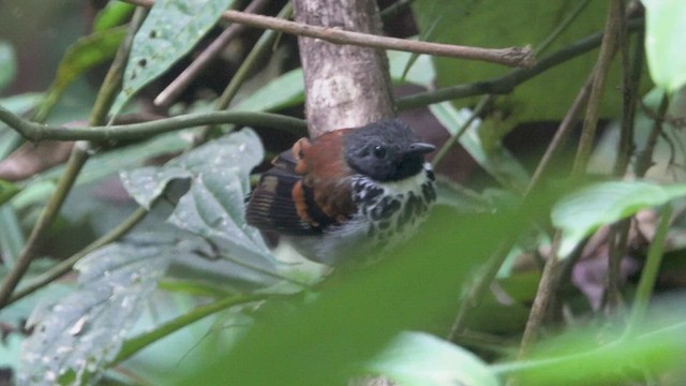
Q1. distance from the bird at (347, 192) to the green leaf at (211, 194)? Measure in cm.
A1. 11

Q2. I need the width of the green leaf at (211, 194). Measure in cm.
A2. 5

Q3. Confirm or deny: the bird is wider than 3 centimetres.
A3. yes

